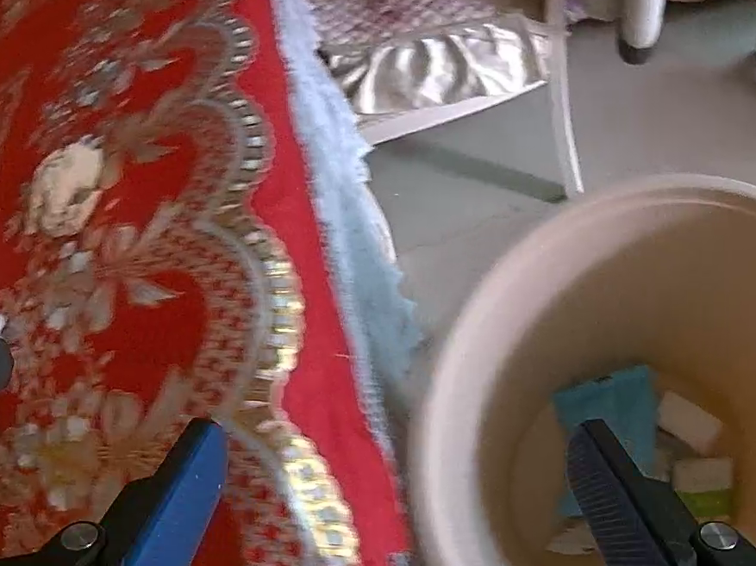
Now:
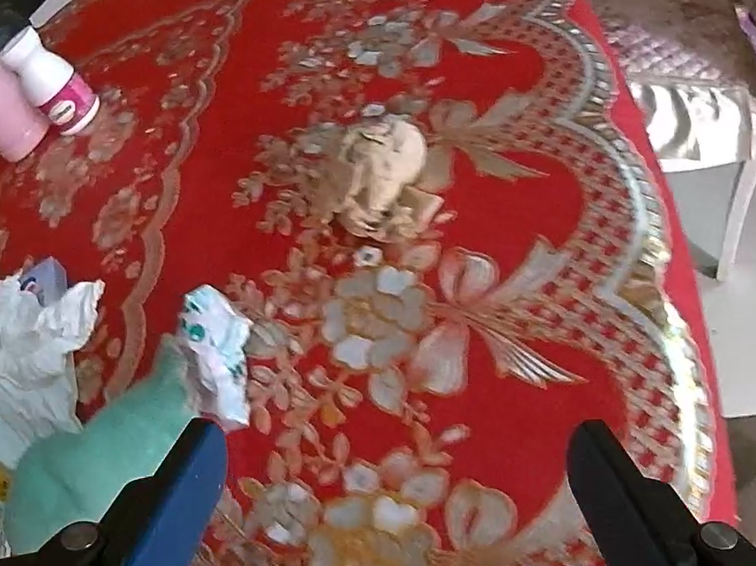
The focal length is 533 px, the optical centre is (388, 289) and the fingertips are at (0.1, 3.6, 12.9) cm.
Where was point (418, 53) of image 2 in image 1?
[118, 83]
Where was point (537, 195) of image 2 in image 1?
[168, 165]
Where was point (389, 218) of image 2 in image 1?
[66, 216]
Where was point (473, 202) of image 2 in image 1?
[130, 186]
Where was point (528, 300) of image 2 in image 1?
[153, 246]
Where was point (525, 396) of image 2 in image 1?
[146, 317]
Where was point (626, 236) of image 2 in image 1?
[222, 174]
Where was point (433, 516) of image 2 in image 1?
[96, 422]
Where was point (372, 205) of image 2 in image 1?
[53, 211]
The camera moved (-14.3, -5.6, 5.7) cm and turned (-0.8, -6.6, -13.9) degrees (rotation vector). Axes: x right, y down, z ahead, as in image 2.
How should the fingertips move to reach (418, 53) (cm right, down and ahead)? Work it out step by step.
Same point in image 1: (118, 83)
Lens distortion: too large to triangulate
Depth by eye ≈ 31.7 cm
Right of the camera ≈ 1.9 cm
Down from the camera ≈ -15.1 cm
Offset = (right, down, depth) - fingertips = (1.9, -15.1, 31.7) - (0.1, 3.6, 12.9) = (1.8, -18.7, 18.8) cm
Would closing now pinch that exact spot? no
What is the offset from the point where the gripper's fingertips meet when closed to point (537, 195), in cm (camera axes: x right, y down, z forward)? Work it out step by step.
Same point in image 1: (168, 165)
Lens distortion: too large to triangulate
Depth by eye ≈ 24.0 cm
Right of the camera ≈ 7.0 cm
Down from the camera ≈ -4.4 cm
Offset = (right, down, depth) - fingertips = (7.0, -4.4, 24.0) - (0.1, 3.6, 12.9) = (6.9, -8.0, 11.1) cm
Would closing now pinch that exact spot? no
